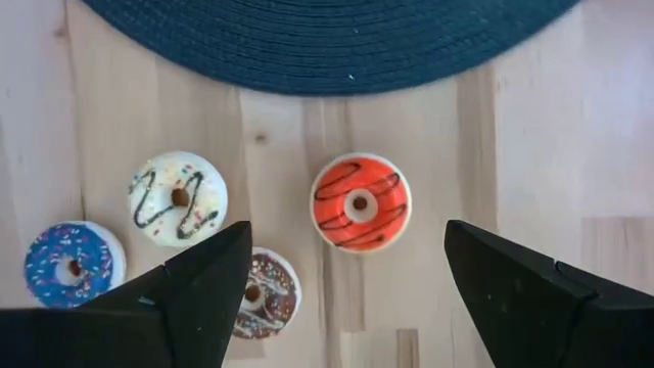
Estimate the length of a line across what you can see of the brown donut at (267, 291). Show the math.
Real span ≈ 4.2 cm
Opposite edges: (261, 339), (281, 256)
Span in pixels = sqrt((281 - 261)^2 + (339 - 256)^2) = 85 px
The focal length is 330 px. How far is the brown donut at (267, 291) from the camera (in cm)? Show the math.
Distance from the camera = focal length * real span / span in pixels = 330 * 4.2 / 85 = 16.3 cm
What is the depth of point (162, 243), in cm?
16.4
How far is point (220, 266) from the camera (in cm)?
7.9
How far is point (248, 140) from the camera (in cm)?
17.5
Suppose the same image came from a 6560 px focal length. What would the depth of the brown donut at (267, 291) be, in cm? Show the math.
Distance from the camera = focal length * real span / span in pixels = 6560 * 4.2 / 85 = 324.1 cm
